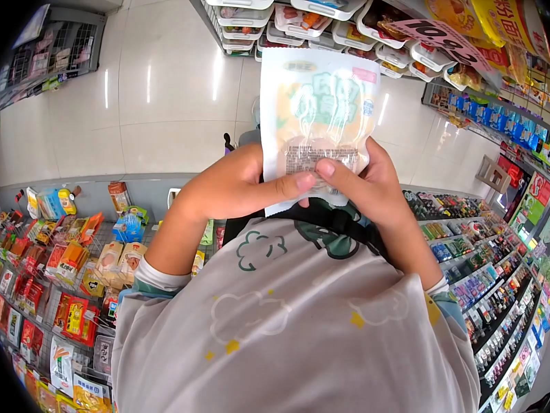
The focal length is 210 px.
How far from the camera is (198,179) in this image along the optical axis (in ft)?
0.729

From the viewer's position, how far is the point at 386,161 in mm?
195

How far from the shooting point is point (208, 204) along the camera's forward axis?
20.7 centimetres

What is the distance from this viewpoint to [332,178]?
184mm

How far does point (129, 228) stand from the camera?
1028 mm

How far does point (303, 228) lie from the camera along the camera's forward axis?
0.877ft

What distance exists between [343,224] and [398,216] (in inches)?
3.21

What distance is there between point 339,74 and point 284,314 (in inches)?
8.50

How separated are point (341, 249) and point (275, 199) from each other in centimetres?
11.3

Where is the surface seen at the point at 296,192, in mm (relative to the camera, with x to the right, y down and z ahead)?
(19, -12, 185)

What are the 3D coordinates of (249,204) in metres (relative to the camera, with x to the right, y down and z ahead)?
(-0.024, -0.002, 0.196)

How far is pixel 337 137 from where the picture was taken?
17.9 centimetres

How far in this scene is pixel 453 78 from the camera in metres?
0.335

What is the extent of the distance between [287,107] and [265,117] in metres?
0.021

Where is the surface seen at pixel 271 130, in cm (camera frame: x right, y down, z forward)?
(-0.3, -6.4, 17.2)

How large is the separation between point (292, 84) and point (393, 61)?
0.559 metres

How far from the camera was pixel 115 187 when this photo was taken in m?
1.093
